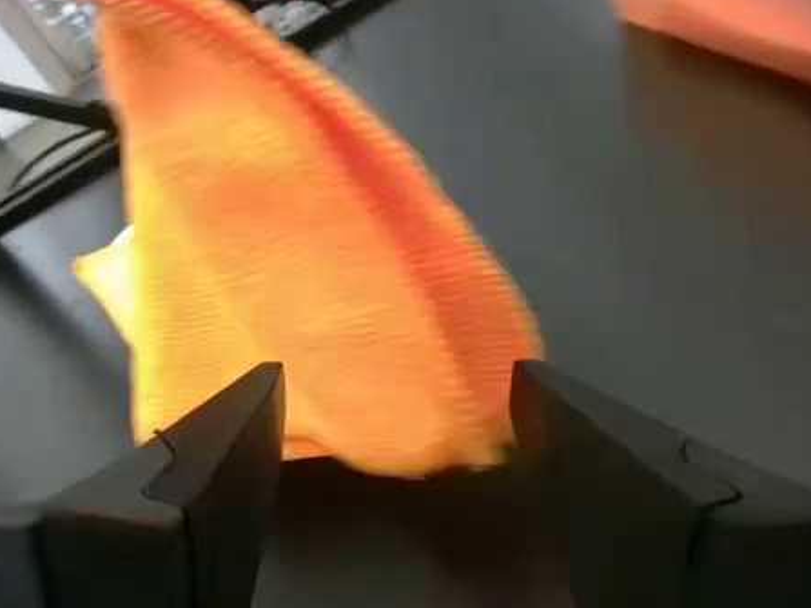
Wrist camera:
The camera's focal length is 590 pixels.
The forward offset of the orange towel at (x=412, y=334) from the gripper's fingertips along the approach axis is 0.02 meters.
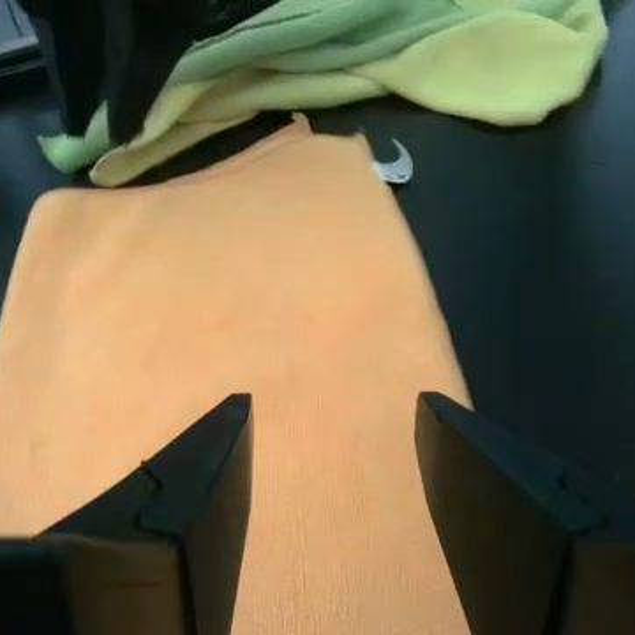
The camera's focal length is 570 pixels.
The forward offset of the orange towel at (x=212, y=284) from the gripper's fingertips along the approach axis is 0.17 meters.
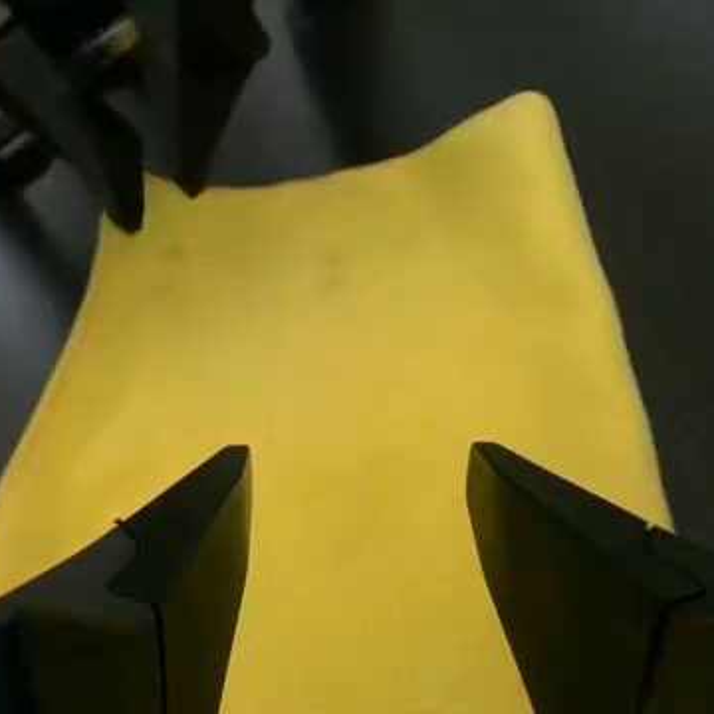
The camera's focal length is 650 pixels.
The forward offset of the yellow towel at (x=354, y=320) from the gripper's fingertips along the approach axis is 0.12 meters.
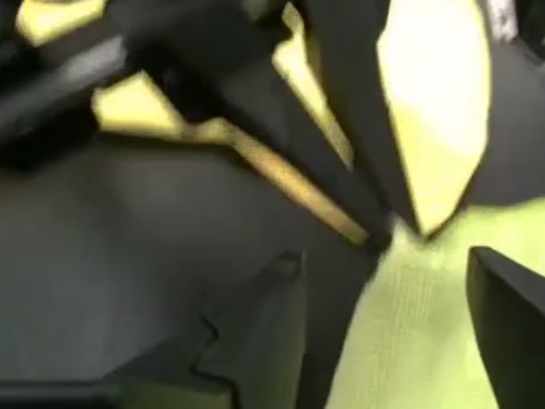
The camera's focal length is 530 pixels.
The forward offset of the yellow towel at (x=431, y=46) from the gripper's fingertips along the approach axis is 0.27 meters.
